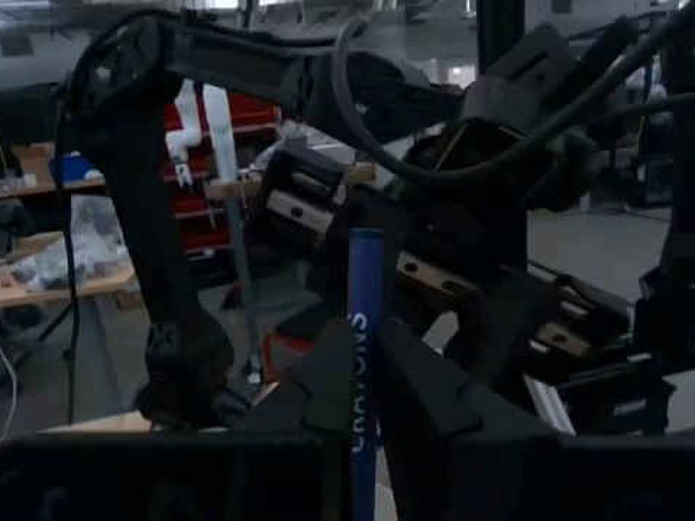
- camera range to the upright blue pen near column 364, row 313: 3.9in
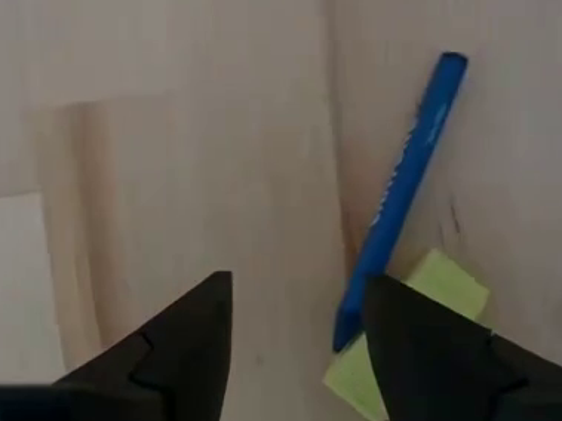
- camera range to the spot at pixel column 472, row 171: 5.4in
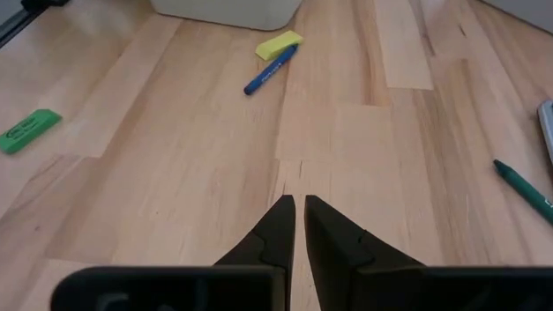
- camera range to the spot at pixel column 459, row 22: 12.8in
